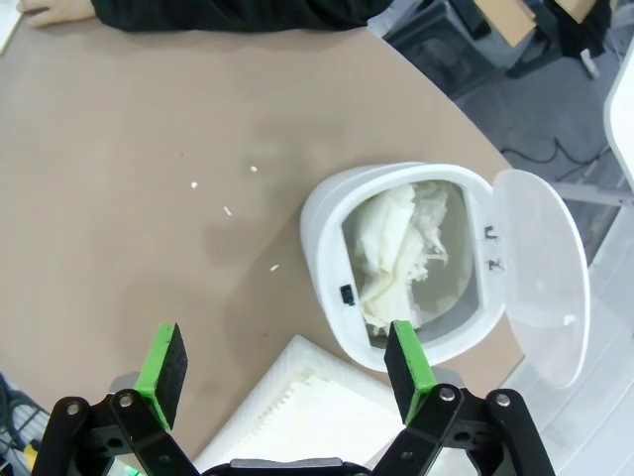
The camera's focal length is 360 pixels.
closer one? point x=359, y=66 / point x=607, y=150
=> Point x=359, y=66
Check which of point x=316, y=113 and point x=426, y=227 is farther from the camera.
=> Point x=316, y=113
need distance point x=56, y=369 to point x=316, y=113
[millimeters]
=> Roughly 415 millimeters
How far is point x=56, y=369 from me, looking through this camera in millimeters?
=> Roughly 336 millimeters
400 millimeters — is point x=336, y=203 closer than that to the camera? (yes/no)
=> Yes
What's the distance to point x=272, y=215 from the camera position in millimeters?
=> Roughly 330 millimeters
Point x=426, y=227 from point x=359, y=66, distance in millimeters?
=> Roughly 177 millimeters
